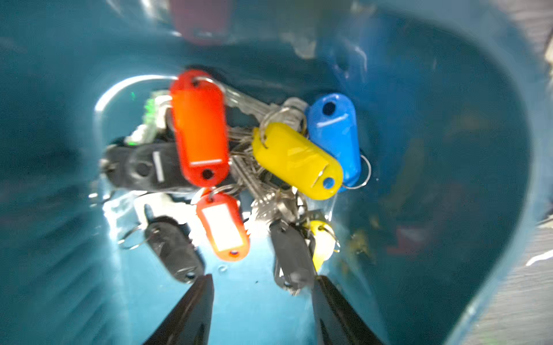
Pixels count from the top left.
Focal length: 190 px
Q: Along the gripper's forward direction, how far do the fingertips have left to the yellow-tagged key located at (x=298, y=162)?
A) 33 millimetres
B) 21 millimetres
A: B
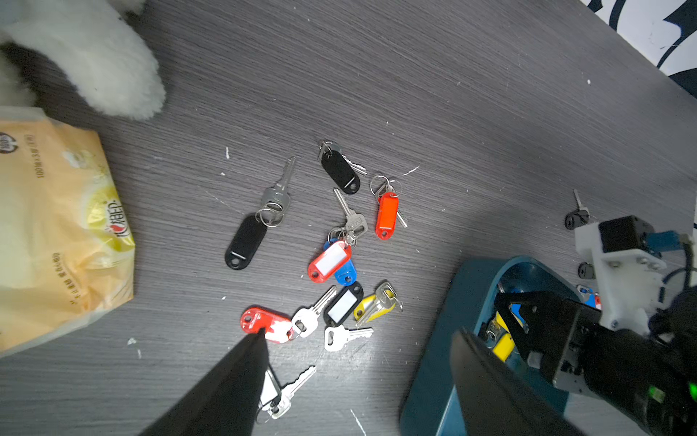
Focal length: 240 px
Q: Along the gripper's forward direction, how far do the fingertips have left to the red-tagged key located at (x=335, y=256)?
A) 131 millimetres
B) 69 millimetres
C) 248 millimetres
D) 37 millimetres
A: A
